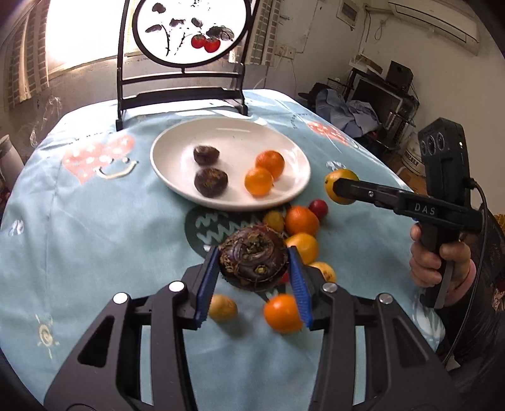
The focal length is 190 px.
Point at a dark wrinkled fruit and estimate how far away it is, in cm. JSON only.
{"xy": [253, 256], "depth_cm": 10.3}
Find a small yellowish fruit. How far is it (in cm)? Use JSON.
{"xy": [223, 309], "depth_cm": 14.3}
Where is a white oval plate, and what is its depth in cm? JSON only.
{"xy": [239, 140], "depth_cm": 38.0}
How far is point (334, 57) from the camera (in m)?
1.182
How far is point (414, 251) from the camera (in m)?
0.164
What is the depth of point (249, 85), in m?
1.094
